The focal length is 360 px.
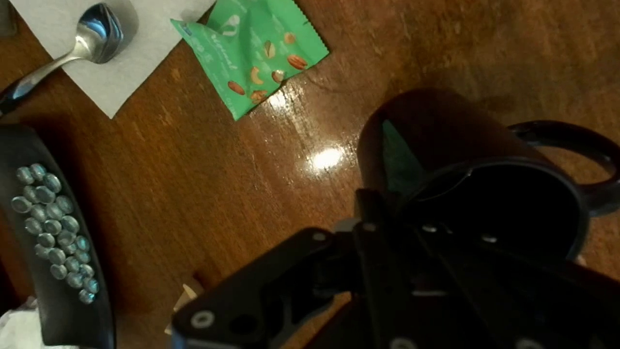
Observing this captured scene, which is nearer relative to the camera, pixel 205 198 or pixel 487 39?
pixel 487 39

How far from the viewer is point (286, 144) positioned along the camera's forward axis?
296 mm

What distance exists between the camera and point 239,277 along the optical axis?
9.9 centimetres

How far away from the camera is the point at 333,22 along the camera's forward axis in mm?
255

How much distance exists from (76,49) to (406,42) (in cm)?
26.5

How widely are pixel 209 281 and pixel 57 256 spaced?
0.554ft

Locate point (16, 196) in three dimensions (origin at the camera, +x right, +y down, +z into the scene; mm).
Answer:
(-303, 21, 365)

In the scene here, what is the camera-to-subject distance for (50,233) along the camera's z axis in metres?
0.377

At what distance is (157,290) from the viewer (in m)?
0.389

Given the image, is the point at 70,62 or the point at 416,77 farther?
the point at 70,62

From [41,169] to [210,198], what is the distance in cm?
17.1

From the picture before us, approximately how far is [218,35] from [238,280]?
200 mm

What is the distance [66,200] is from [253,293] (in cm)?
34.3

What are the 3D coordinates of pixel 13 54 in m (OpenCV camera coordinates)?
(-0.271, -0.110, 0.324)

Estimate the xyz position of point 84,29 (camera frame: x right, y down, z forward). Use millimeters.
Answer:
(-180, -115, 281)

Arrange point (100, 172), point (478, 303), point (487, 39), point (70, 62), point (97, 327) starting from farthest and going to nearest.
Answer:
point (97, 327) → point (100, 172) → point (70, 62) → point (487, 39) → point (478, 303)

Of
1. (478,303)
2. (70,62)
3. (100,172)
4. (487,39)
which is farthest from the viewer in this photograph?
(100,172)

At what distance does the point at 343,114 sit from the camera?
0.277m

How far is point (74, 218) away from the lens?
14.16 inches

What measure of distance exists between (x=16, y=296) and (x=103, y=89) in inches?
12.61

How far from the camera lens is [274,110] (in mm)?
288

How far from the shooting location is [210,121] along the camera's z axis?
0.996 ft

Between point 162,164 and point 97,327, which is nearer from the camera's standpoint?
point 162,164
